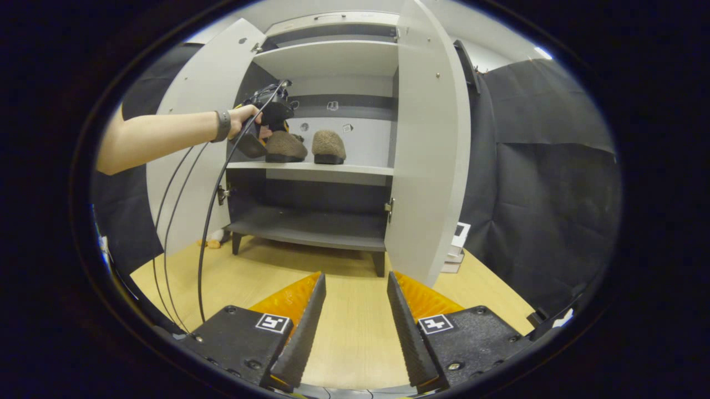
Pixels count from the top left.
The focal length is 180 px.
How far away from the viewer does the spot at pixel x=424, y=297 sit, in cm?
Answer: Approx. 9.7 cm
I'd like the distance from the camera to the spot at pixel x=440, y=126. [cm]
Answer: Approx. 15.7 cm
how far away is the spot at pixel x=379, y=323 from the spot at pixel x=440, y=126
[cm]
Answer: Approx. 40.8 cm
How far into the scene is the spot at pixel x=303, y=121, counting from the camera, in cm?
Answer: Approx. 59.9 cm
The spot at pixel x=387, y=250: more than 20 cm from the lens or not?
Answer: Yep
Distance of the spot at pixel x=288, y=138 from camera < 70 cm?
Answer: Yep
